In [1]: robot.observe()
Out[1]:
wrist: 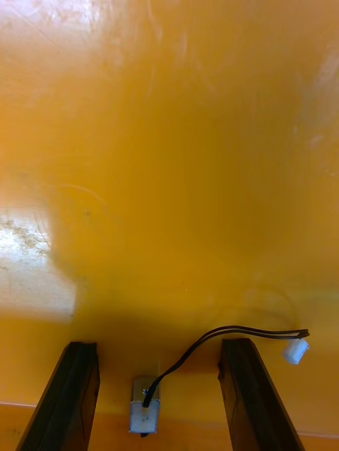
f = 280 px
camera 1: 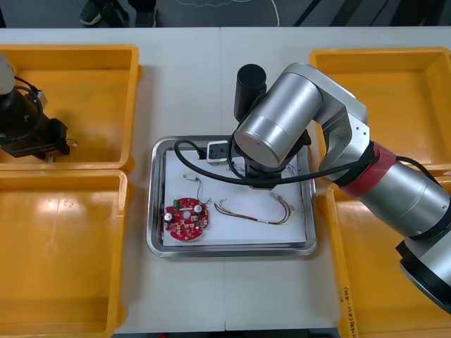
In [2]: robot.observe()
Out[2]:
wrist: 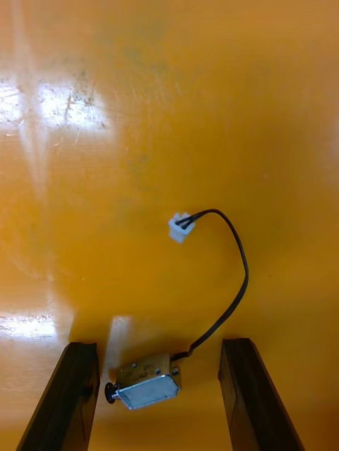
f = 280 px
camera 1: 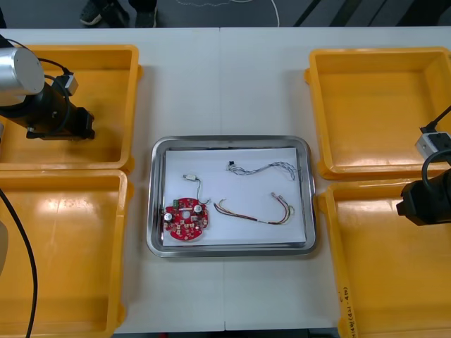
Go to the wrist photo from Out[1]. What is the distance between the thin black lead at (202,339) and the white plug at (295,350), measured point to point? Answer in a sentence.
distance from the thin black lead at (202,339) to the white plug at (295,350) is roughly 3.2 cm
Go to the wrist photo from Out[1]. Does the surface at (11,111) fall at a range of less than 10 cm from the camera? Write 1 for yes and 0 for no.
1
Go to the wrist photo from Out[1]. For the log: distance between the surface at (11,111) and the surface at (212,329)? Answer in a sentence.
The actual distance between the surface at (11,111) and the surface at (212,329) is close to 8.8 cm.
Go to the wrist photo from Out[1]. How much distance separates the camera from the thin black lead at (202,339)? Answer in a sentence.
The camera is separated from the thin black lead at (202,339) by 9.8 cm.
